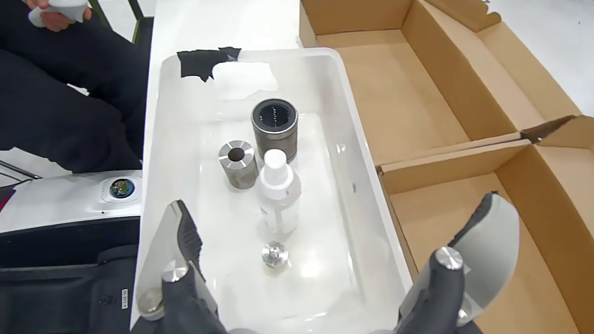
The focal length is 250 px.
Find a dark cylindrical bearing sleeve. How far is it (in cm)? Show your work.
Position in the image: (275, 127)
Opposite edges: (253, 129), (297, 130)
Apparent size = sqrt((297 - 253)^2 + (130 - 129)^2) = 44 px
Actual size: about 4.6 cm
Distance from the camera = focal length * actual size / apparent size = 250 * 4.6 / 44 = 26.1 cm
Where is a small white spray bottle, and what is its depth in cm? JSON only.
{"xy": [278, 196], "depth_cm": 20.7}
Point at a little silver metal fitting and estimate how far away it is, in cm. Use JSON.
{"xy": [275, 253], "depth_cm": 22.7}
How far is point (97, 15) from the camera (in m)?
0.513
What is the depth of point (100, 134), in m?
0.494
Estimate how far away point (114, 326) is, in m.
0.479
